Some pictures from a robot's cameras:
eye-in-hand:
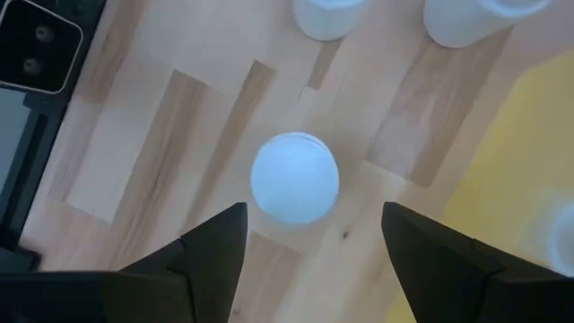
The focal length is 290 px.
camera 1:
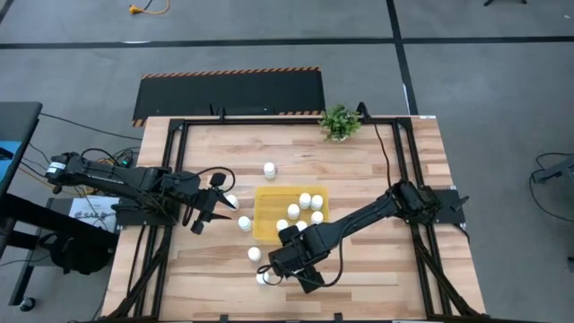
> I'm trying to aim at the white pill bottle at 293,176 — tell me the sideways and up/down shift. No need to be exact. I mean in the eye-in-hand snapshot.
left: 1 centimetre and up: 1 centimetre
